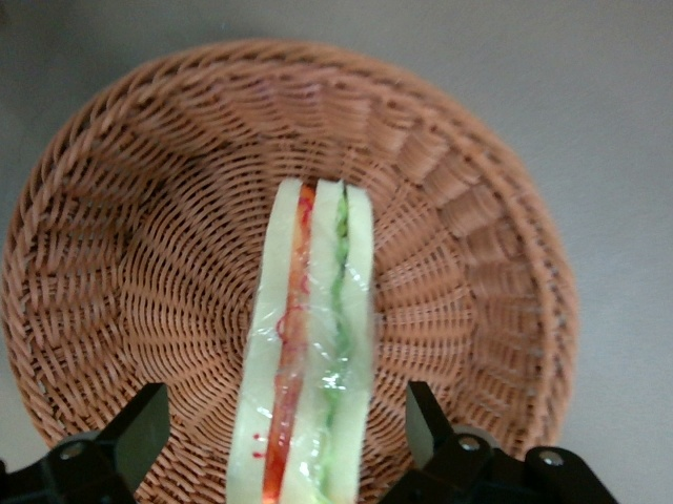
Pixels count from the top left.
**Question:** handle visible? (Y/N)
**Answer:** N

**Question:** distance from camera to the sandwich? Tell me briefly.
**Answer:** The sandwich sits 6.3 inches from the camera.

